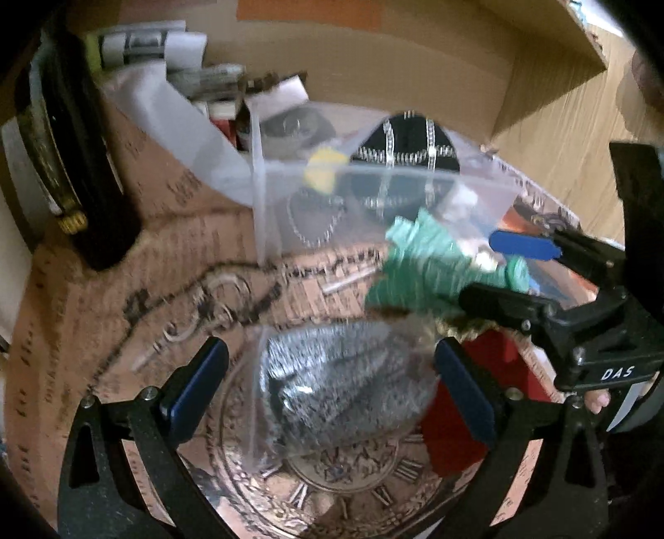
<question>Could you estimate how much farther the point at x=152, y=217 is from the camera than the point at x=349, y=414? [cm]</question>
<answer>Around 10.2 cm deeper.</answer>
<question>What's the distance to the point at x=183, y=313 from the camera position? [cm]</question>
<answer>Looks like 14.1 cm.</answer>
<question>which one is more distant the point at x=336, y=365 or the point at x=235, y=285</question>
<answer>It's the point at x=235, y=285.</answer>
<question>Does the point at x=133, y=277 sit beyond the 10 cm mark from the camera? Write 1 for yes and 0 for no.</question>
<answer>1</answer>
<question>What's the depth to the point at x=119, y=189? [cm]</question>
<answer>It's roughly 15.2 cm from the lens.</answer>
<question>So how far is the point at x=119, y=189 from the point at x=235, y=285? [cm]</question>
<answer>Straight line: 14.0 cm.</answer>
